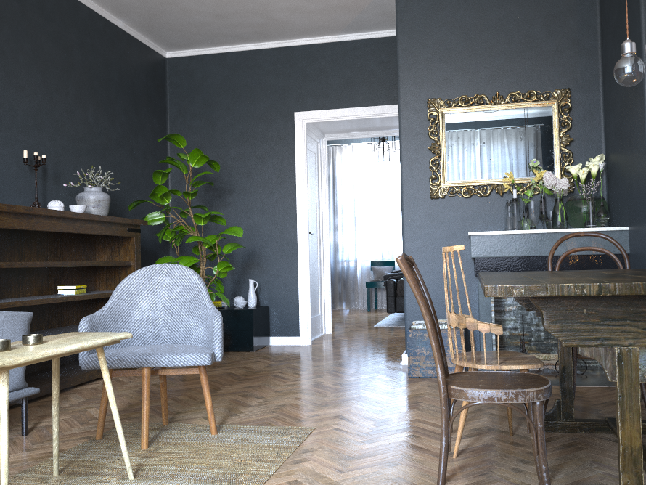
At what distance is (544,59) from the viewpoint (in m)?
4.75

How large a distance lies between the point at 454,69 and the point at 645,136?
67.4 inches

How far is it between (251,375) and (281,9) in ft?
10.3

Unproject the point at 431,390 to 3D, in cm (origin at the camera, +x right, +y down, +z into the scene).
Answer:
(66, 90, 390)

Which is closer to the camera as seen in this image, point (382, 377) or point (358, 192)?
point (382, 377)

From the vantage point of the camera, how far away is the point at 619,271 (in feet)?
8.46

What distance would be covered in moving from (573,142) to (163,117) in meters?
3.99

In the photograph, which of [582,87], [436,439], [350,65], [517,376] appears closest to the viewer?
[517,376]

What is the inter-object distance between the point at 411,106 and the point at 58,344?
3.51 metres

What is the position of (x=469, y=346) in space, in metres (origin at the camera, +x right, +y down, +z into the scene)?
(1.10, 0.78, 4.82)

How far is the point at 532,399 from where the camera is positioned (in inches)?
74.7

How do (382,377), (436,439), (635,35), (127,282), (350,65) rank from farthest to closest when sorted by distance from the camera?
(350,65)
(382,377)
(635,35)
(127,282)
(436,439)

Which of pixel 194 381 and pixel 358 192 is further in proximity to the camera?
pixel 358 192

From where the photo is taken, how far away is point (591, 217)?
425cm

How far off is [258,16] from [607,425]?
4457mm

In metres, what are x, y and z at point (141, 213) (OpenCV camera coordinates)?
(-1.70, -0.28, 6.09)

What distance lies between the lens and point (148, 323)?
3.22 metres

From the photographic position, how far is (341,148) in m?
10.9

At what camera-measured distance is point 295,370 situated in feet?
15.7

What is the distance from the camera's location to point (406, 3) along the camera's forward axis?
499 cm

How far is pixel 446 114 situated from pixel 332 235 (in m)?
6.13

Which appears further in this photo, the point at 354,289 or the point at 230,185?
the point at 354,289

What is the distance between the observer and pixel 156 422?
131 inches
